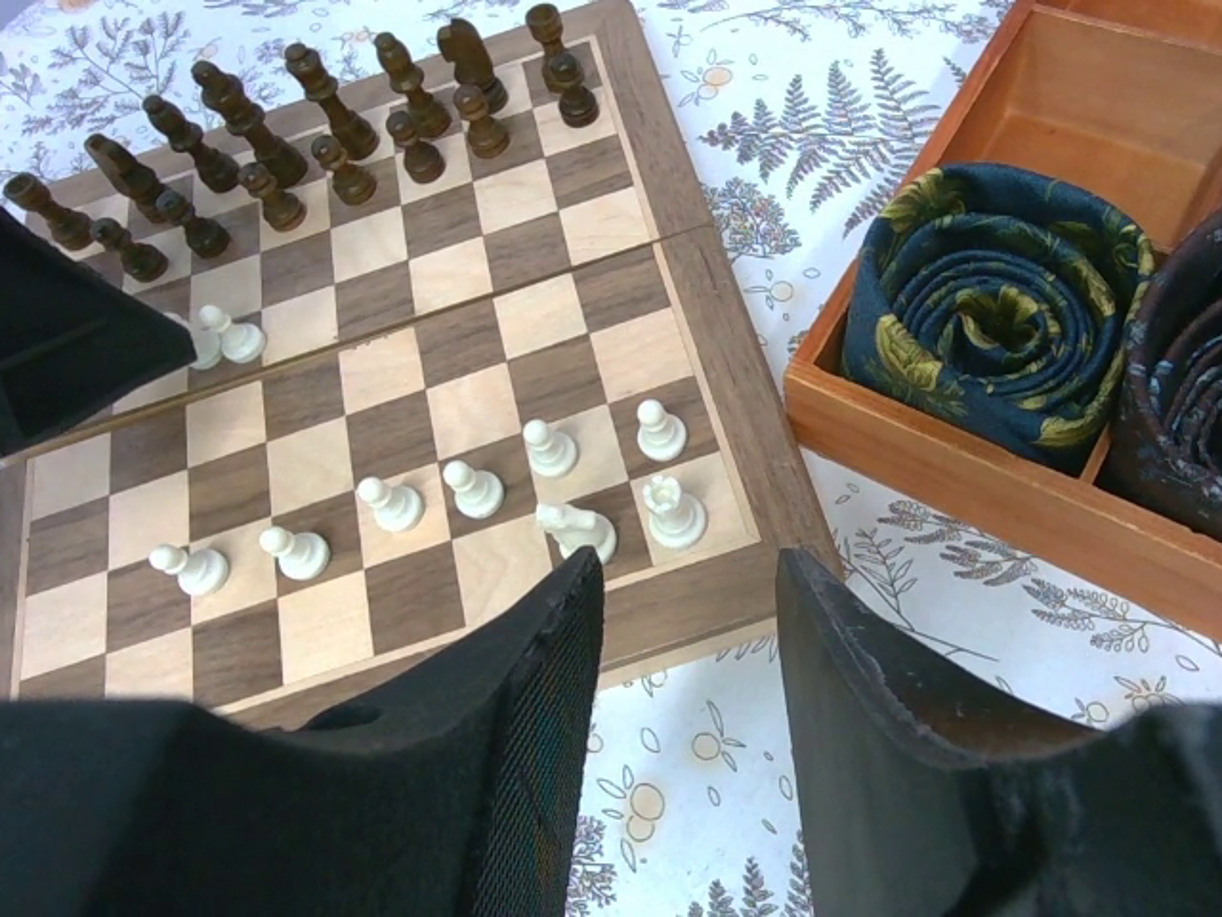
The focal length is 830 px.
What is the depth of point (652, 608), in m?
0.25
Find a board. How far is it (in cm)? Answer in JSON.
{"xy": [505, 297], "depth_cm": 30.4}
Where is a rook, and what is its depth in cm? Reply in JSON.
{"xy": [27, 191], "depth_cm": 32.6}
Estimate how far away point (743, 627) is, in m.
0.24
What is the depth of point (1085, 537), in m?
0.23
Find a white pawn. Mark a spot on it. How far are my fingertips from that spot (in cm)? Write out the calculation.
Where the fingertips would meet: at (690, 569), depth ≈ 14.9 cm
White pawn: at (302, 553), depth ≈ 26.8 cm
Forward = object depth - fingertip depth = 26.8 - 14.9 = 11.9 cm
Right of the fingertips ≈ -12.7 cm
Down from the fingertips ≈ 0.9 cm
Distance = √(forward² + right² + down²) = √(11.9² + (-12.7)² + 0.9²) = 17.4 cm
